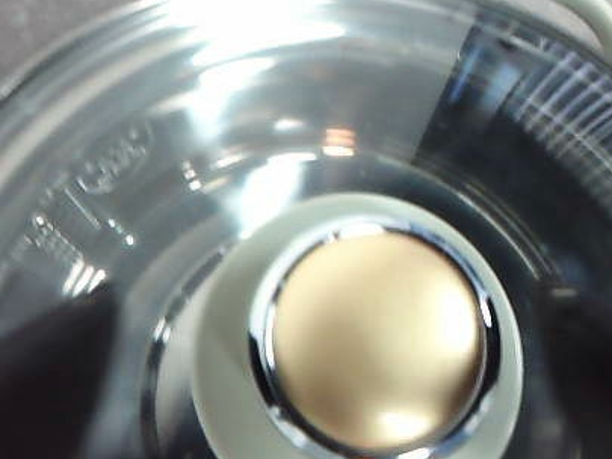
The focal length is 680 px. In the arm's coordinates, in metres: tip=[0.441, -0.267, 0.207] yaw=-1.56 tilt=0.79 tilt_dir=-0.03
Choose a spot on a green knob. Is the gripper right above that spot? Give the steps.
Green knob: at (227, 376)
Spot straight below the gripper: (324, 297)
Offset right in the picture ≈ -0.020 m
Offset up in the picture ≈ -0.013 m
Picture right, in the arm's axes = (cos(yaw), sin(yaw)) = (cos(-1.56), sin(-1.56)) = (0.011, -1.000)
Picture up, in the arm's axes = (-sin(yaw), cos(yaw)) = (1.000, 0.011)
Move = offset right * picture right + offset up * picture up = -0.020 * (0.011, -1.000) + (-0.013) * (1.000, 0.011) = (-0.013, 0.020) m
Goal = tip + move = (0.441, -0.267) + (-0.013, 0.020) = (0.428, -0.247) m
Distance to move = sqrt((-0.013)^2 + 0.020^2) = 0.024 m
Lined up (within 0.02 m)? 0.024 >= 0.02, so no
